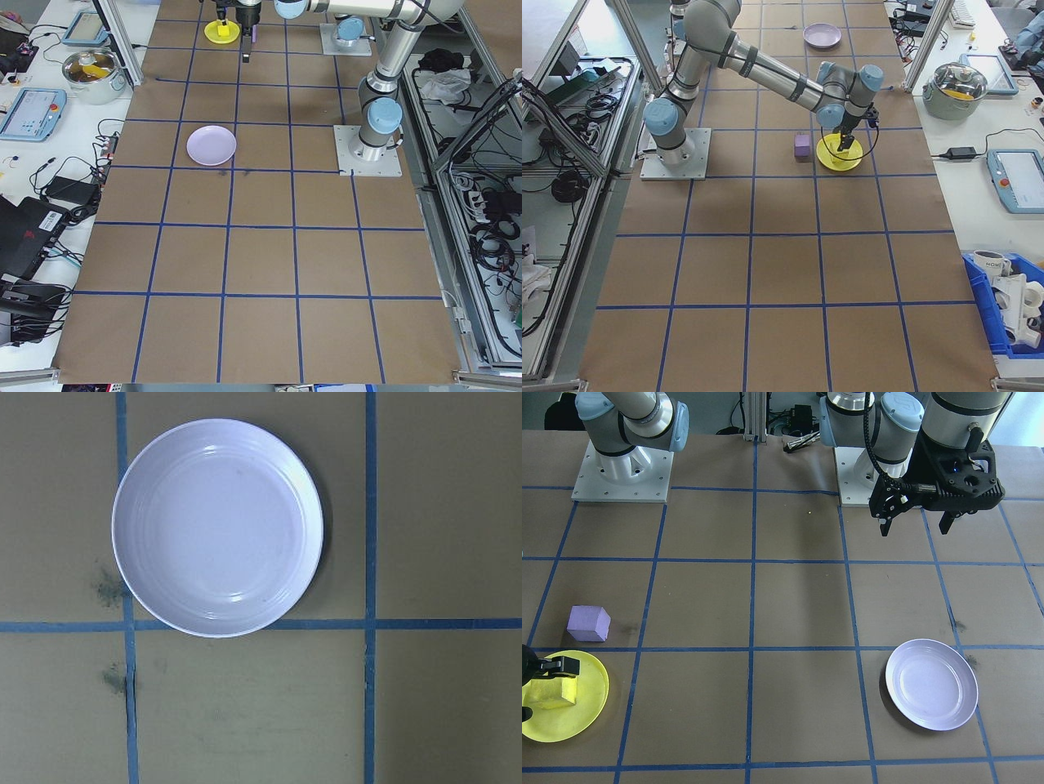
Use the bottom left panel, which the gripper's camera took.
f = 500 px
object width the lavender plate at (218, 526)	0.200 meters.
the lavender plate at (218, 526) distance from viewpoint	0.487 meters.
